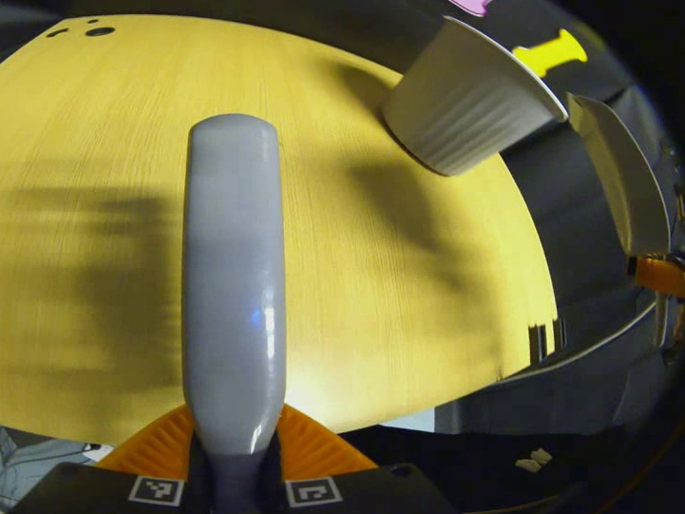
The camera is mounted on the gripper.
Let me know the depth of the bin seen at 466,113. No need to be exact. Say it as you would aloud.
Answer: Thirty-four centimetres.
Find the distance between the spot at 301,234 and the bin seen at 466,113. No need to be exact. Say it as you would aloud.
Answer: Twenty-nine centimetres.
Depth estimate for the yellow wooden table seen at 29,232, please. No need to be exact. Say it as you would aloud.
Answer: Thirteen centimetres.
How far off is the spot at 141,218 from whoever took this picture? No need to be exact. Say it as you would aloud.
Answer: Nineteen centimetres.
